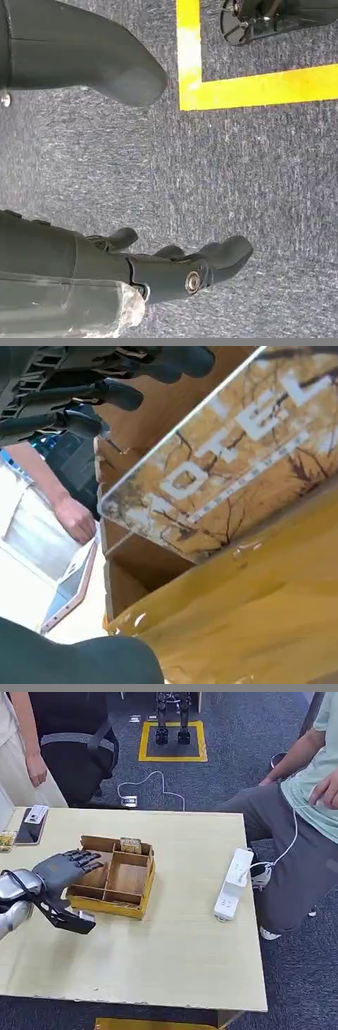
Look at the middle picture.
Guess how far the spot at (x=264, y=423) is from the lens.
around 70 millimetres

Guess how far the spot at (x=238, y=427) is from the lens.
around 69 millimetres

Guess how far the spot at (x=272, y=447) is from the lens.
around 75 millimetres

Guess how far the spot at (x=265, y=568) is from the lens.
around 93 millimetres

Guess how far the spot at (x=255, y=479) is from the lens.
around 82 millimetres

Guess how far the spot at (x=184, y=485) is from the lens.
around 78 millimetres

